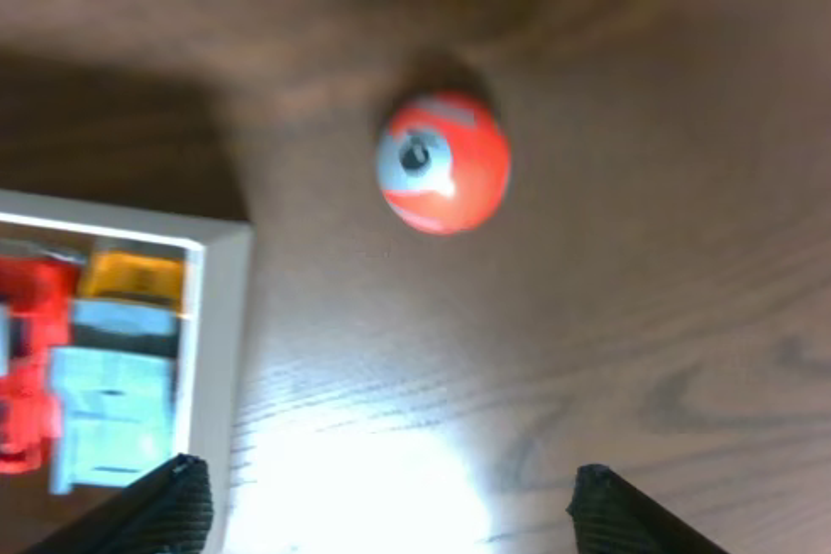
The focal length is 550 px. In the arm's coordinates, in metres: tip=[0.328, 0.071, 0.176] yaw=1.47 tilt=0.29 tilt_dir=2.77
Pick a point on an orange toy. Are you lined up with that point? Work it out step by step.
Orange toy: pixel (444, 149)
Going straight down, the gripper lands at: (360, 316)
Error right in the image ≈ 0.032 m
Error up in the image ≈ 0.077 m
Image right, in the arm's axes = (cos(yaw), sin(yaw)) = (cos(1.47), sin(1.47)) = (0.101, 0.995)
Image up, in the arm's axes = (-sin(yaw), cos(yaw)) = (-0.995, 0.101)
Move = error right * image right + error up * image up = 0.032 * (0.101, 0.995) + 0.077 * (-0.995, 0.101) = (-0.073, 0.040) m
Goal = tip + move = (0.328, 0.071) + (-0.073, 0.040) = (0.255, 0.111) m
Length of the move = sqrt((-0.073)^2 + 0.040^2) = 0.083 m
Lined up (within 0.02 m)? 0.083 >= 0.02, so no
